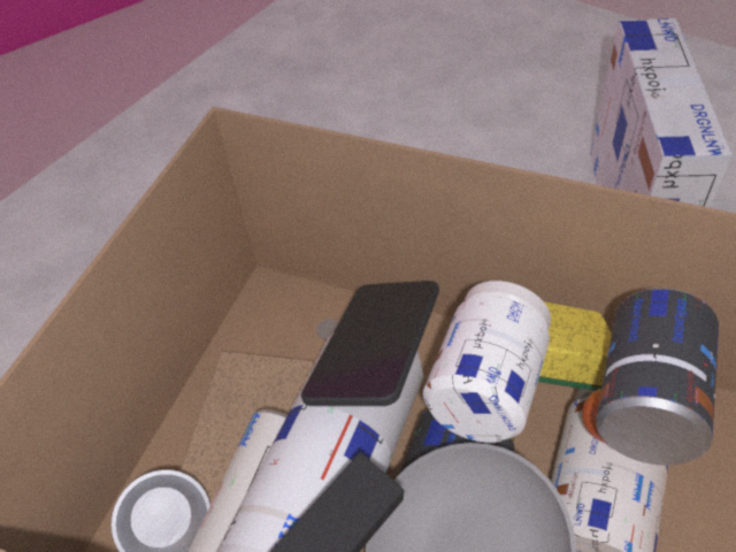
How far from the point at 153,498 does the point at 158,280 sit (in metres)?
0.183

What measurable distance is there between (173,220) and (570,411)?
1.245 ft

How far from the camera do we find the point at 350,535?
467mm

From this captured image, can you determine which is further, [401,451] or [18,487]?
[401,451]

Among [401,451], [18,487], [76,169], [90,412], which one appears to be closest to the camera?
[18,487]

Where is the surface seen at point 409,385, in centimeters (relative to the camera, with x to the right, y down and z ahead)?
(3.3, 8.7, 60.3)

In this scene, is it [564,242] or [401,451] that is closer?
[564,242]

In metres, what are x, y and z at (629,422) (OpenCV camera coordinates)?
(0.176, 0.098, 0.509)

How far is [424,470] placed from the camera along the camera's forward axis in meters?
0.556

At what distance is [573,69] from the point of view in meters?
1.042

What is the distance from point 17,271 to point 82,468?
1.115 ft

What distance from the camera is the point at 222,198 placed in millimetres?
734

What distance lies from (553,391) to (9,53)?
250.5cm

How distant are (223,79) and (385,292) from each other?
573 mm

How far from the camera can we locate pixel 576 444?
0.609 m

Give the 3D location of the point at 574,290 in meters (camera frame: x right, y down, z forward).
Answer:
(0.187, 0.013, 0.686)

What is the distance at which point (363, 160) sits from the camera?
2.160 feet

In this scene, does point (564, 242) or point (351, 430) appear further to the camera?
point (564, 242)

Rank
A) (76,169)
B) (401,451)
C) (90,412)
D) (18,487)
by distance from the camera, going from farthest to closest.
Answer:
(76,169)
(401,451)
(90,412)
(18,487)

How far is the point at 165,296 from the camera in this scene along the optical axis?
67.7 cm

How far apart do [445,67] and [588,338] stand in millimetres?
567

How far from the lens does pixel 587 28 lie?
1101 mm

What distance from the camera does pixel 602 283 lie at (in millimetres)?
666
